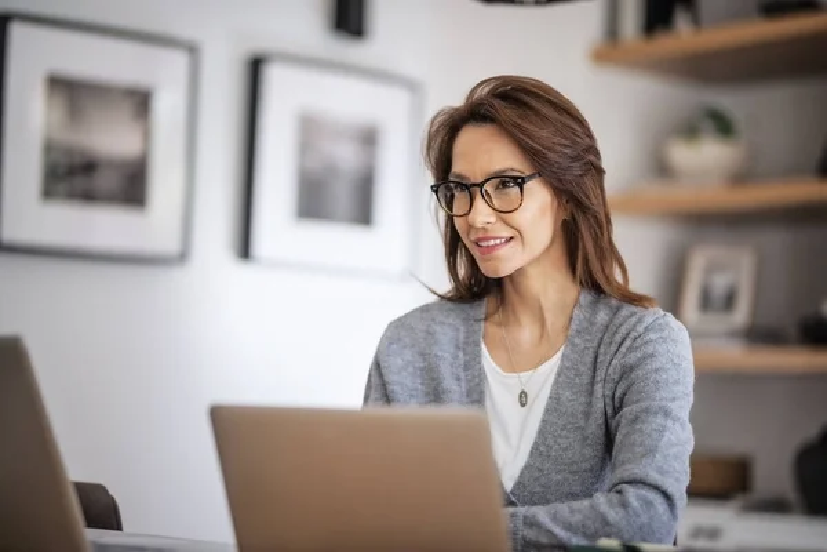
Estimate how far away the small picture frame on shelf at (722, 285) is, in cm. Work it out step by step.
Edge pixels: (717, 244), (717, 336)
Physical size ≈ 27.4 cm
Size in the image = 336 - 244 = 92 px
Focal length ≈ 1310 px
Depth = focal length · physical size / size in the image = 1310 · 27.4 / 92 = 390.2 cm
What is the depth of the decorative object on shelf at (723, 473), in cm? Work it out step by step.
Edge pixels: (690, 475), (752, 475)
Physical size ≈ 17.6 cm
Size in the image = 752 - 690 = 62 px
Depth = focal length · physical size / size in the image = 1310 · 17.6 / 62 = 371.9 cm
